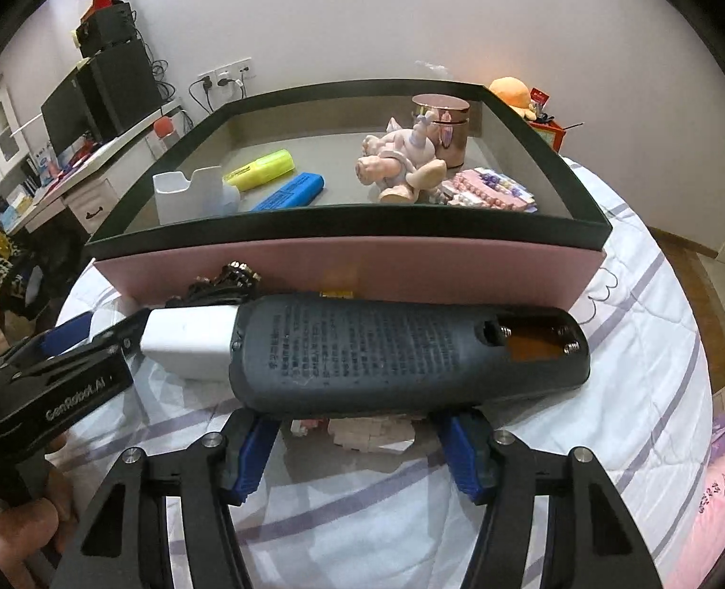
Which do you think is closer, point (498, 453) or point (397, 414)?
point (498, 453)

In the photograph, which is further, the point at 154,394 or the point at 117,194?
the point at 117,194

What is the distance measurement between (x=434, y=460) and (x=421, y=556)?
0.040 m

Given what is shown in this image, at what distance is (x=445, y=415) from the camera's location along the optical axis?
0.299 feet

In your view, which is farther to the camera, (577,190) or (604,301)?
(604,301)

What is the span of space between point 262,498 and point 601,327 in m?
0.185

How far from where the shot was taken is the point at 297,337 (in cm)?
9.0

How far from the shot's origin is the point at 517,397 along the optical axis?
0.094 metres

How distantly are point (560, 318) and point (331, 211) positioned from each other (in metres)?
0.108

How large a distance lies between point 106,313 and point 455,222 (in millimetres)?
233

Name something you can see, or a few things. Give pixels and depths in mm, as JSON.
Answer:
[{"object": "blue marker", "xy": [290, 193], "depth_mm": 183}]

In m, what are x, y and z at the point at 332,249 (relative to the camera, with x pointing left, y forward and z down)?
(0.011, 0.110, -0.017)

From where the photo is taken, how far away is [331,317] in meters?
0.096

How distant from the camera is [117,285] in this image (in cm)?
14.2

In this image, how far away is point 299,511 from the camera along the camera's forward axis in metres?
0.087

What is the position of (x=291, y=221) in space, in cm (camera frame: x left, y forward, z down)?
(2.6, 10.3, -2.7)

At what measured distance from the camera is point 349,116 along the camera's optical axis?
26.5 cm

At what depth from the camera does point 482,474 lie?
63 millimetres
